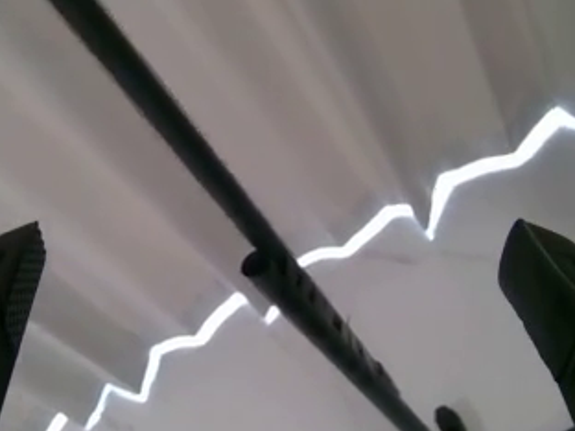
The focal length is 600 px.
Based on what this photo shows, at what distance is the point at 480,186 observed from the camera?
1.313m

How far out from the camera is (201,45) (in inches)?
39.21

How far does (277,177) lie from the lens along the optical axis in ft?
3.949

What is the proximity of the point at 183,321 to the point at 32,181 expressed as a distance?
50.4 cm

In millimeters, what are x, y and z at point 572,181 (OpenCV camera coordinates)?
(545, -63, 1220)

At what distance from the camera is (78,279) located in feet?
3.904

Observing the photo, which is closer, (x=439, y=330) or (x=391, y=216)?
(x=439, y=330)

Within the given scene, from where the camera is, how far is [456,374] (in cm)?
106.9

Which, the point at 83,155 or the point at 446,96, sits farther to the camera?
the point at 446,96

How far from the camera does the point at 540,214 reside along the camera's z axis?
120.4 centimetres

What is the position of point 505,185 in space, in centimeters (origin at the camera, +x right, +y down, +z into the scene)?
(44.5, -6.0, 128.9)

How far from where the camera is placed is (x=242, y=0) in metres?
0.971

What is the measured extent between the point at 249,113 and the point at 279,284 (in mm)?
736

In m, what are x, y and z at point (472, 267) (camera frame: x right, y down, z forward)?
(0.355, 0.104, 1.195)

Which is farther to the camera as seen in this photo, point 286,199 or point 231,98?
point 286,199

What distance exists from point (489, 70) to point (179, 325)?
831 mm

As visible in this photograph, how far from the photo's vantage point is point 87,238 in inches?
44.49

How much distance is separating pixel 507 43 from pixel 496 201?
310 millimetres

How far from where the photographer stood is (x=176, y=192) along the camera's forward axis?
3.693 feet

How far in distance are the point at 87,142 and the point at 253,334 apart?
0.581 meters

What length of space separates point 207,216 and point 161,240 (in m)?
0.105
